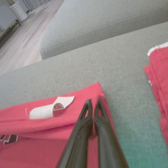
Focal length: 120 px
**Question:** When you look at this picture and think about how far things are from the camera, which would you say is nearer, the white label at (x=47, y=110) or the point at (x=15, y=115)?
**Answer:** Between the white label at (x=47, y=110) and the point at (x=15, y=115), the one more in the foreground is the white label at (x=47, y=110).

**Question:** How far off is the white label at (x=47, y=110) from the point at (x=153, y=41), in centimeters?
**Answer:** The segment joining the point at (x=153, y=41) and the white label at (x=47, y=110) has a length of 21.6 centimeters.

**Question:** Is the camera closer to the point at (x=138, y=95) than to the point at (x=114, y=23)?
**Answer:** yes

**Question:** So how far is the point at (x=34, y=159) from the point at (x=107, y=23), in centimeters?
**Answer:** The real-world distance between the point at (x=34, y=159) and the point at (x=107, y=23) is approximately 41.6 centimeters.

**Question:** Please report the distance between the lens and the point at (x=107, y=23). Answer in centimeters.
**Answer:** Seen from the camera, the point at (x=107, y=23) lies at a depth of 39.7 centimeters.

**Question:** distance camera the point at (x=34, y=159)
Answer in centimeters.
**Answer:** The point at (x=34, y=159) appears at a camera distance of 14.0 centimeters.

